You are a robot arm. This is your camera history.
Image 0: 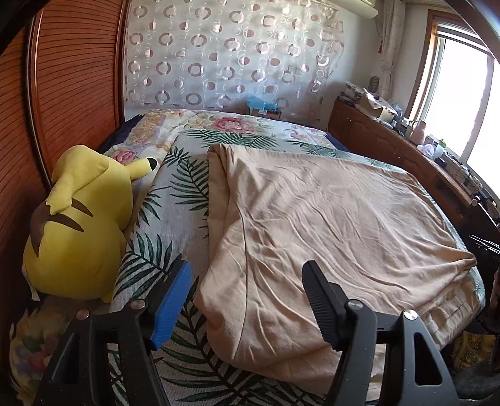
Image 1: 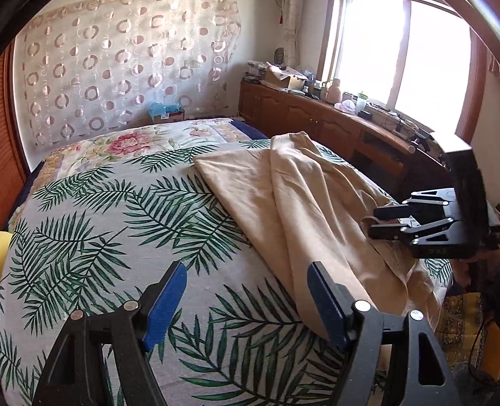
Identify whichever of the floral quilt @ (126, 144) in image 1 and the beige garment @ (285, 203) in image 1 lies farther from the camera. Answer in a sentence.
I think the floral quilt.

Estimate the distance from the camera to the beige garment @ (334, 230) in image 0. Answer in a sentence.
It's 23.3 cm away.

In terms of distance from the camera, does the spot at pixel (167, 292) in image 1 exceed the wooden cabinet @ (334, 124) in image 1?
no

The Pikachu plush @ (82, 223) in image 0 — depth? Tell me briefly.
Around 27.9 cm.

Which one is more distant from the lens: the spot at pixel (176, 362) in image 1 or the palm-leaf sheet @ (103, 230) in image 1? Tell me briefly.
The palm-leaf sheet @ (103, 230) in image 1, I'd say.

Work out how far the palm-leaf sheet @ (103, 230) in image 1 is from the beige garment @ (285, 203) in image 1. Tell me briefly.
About 21.8 cm, straight-line.

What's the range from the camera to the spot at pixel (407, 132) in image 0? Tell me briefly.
134.9 cm or so.

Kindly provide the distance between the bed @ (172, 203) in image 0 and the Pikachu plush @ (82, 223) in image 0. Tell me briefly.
About 22.5 cm apart.

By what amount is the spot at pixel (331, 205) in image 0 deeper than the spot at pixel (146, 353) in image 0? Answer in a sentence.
Depth difference is 22.5 cm.

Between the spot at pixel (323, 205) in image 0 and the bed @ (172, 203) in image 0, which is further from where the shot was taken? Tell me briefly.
The spot at pixel (323, 205) in image 0.

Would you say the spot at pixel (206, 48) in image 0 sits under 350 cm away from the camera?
yes

